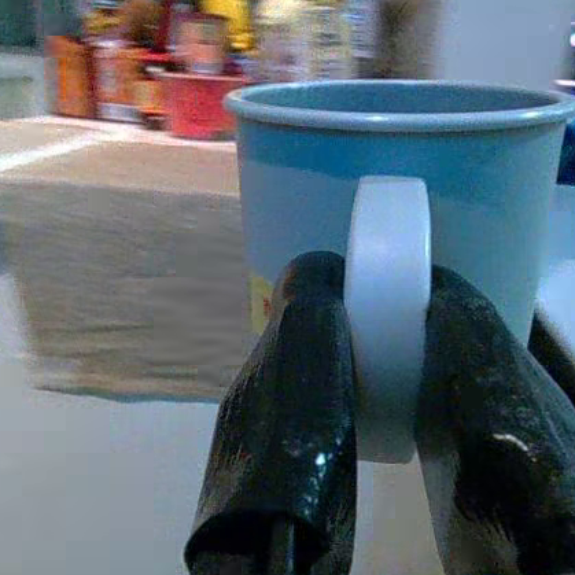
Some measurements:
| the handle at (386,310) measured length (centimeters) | 4.6 |
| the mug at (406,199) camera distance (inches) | 3.5 |
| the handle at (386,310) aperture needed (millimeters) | 10 |
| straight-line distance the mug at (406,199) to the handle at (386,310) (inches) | 0.9 |
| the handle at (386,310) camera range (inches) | 3.0 |
